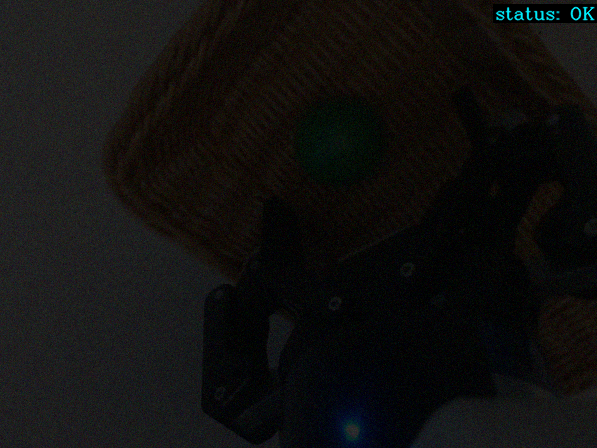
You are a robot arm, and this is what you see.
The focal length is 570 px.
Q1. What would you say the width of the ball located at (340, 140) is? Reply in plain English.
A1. In reality, the ball located at (340, 140) is 45mm wide.

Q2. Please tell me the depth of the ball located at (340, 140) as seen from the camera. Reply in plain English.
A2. The distance from the camera to the ball located at (340, 140) is 261mm.

